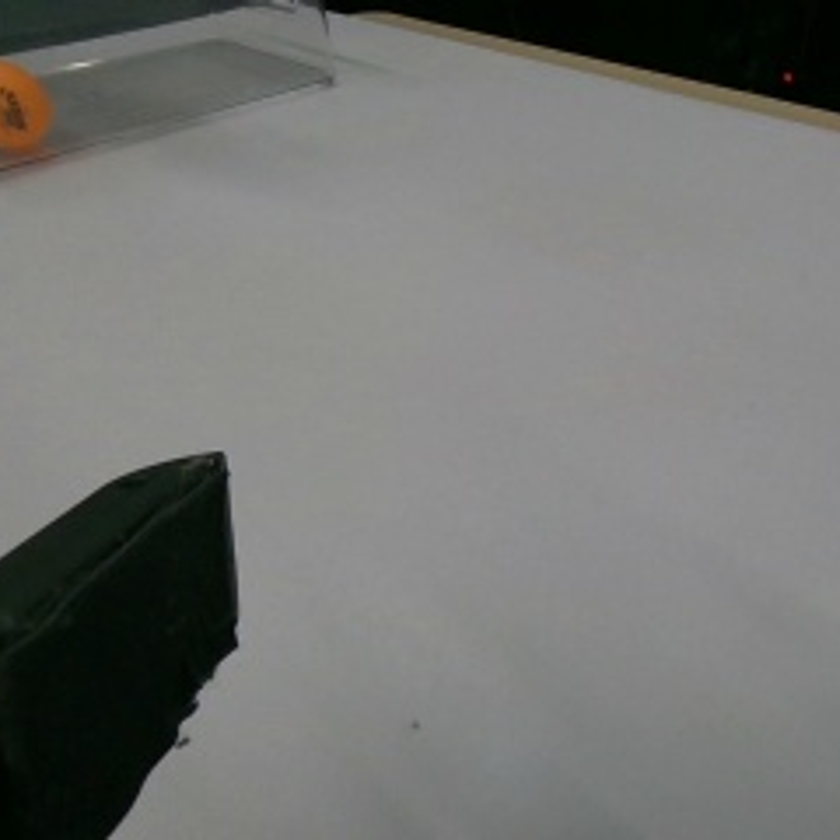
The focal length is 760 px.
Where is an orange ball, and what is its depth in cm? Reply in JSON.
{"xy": [1, 96], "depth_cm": 34.9}
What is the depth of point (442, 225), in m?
0.327
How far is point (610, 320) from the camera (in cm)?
27.0
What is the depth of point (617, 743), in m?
0.150
